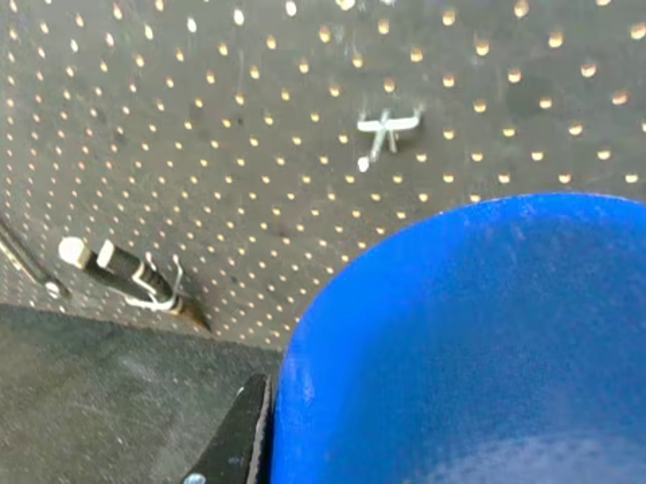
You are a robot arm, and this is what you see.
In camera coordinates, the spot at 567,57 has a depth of 17.5 centimetres.
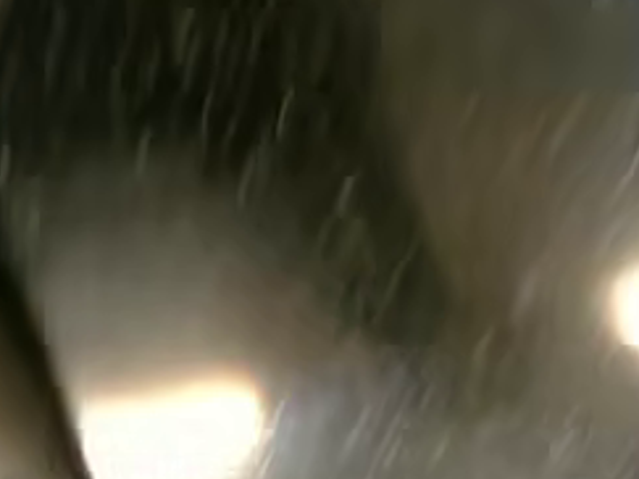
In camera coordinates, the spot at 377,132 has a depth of 9.0 centimetres.
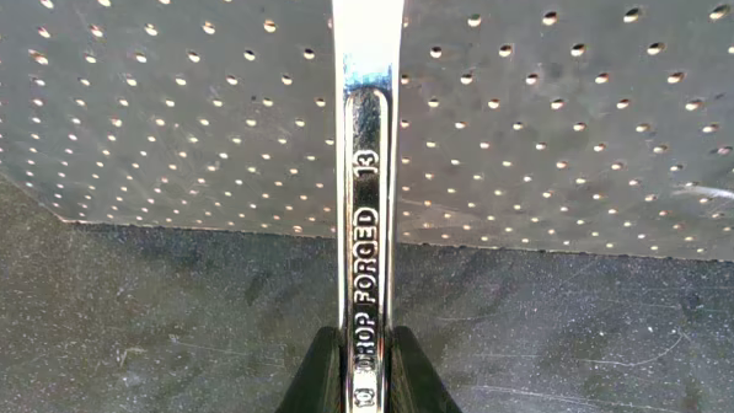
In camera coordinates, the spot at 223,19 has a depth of 15.4 centimetres.
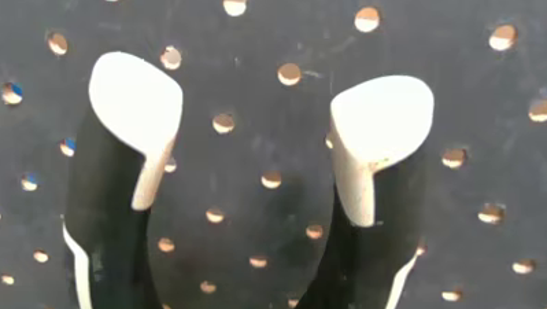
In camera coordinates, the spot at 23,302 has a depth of 13.6 centimetres.
